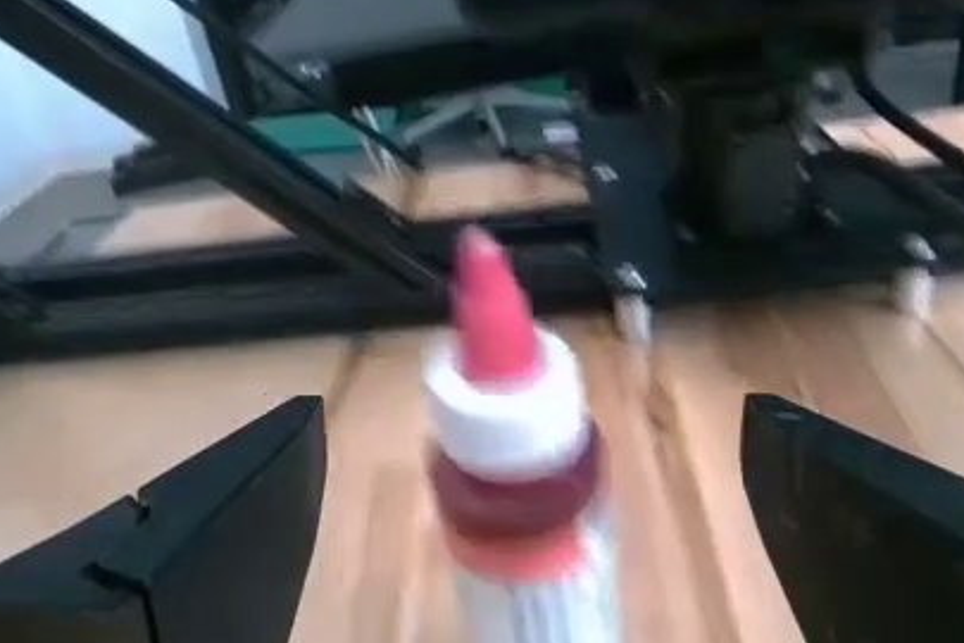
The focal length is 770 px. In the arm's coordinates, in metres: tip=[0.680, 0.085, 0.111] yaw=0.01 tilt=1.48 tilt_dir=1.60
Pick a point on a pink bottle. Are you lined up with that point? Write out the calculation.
Pink bottle: at (517, 487)
Going straight down, the gripper lands: below the picture
Error right in the picture ≈ -0.007 m
Error up in the picture ≈ 0.017 m
Picture right, in the arm's axes = (cos(yaw), sin(yaw)) = (cos(0.01), sin(0.01)) = (1.000, 0.010)
Picture up, in the arm's axes = (-sin(yaw), cos(yaw)) = (-0.010, 1.000)
Move = error right × picture right + error up × picture up = -0.007 × (1.000, 0.010) + 0.017 × (-0.010, 1.000) = (-0.007, 0.017) m
Target = tip + move = (0.680, 0.085) + (-0.007, 0.017) = (0.673, 0.102) m
Distance to move = √((-0.007)² + 0.017²) = 0.018 m
Lined up (within 0.02 m)? 0.018 < 0.02, so yes
